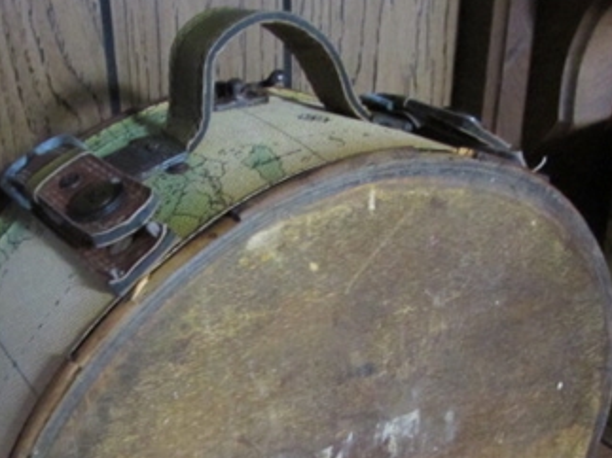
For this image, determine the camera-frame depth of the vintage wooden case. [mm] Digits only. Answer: 451
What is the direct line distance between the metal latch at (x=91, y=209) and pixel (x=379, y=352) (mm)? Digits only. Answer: 146
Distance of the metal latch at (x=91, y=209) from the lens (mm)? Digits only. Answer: 446
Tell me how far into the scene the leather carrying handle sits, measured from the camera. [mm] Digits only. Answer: 463
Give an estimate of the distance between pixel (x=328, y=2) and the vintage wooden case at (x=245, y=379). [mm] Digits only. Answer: 290
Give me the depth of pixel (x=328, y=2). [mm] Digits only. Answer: 632
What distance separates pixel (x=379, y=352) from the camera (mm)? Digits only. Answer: 481
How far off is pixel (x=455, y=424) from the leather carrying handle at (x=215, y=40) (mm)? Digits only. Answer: 221
